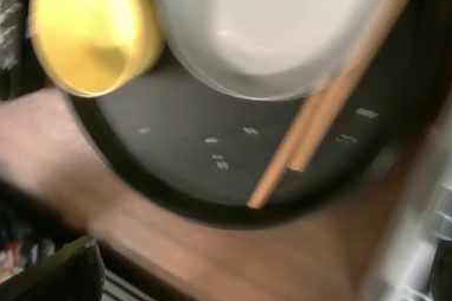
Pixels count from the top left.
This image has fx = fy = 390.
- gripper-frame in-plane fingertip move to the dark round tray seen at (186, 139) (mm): left: 72, then down: 97
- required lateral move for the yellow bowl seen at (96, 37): left
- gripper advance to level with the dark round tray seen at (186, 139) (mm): 251
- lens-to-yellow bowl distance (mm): 380
